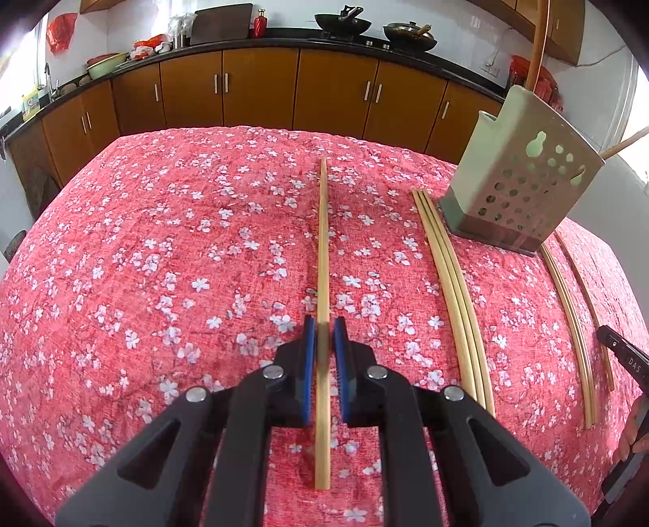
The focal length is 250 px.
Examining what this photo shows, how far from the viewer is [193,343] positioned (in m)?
0.11

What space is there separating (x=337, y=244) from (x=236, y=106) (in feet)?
4.15

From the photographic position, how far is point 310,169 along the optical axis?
22.9cm

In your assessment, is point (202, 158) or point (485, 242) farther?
point (202, 158)

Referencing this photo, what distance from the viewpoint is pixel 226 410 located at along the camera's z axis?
0.200 ft

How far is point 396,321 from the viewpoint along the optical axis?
0.14m

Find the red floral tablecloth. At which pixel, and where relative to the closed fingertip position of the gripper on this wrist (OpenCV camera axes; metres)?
(162, 264), offset (-0.106, -0.035, 0.009)

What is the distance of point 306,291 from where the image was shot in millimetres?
143

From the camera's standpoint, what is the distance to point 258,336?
0.399ft

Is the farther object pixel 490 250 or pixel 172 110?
pixel 172 110

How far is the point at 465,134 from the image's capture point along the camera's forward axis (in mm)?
1123

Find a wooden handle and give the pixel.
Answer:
[539,44]

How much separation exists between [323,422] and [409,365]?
0.06 meters

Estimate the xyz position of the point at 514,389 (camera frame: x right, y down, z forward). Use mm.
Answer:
(126, 82, 113)

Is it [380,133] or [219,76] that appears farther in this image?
[380,133]

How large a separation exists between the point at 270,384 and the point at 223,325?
0.07 meters

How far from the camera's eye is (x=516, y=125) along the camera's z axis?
4.38 inches

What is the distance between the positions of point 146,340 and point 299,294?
94 mm

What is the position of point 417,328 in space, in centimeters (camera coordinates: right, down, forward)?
(5.5, 3.8, 13.7)

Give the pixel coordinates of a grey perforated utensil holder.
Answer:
(515, 178)
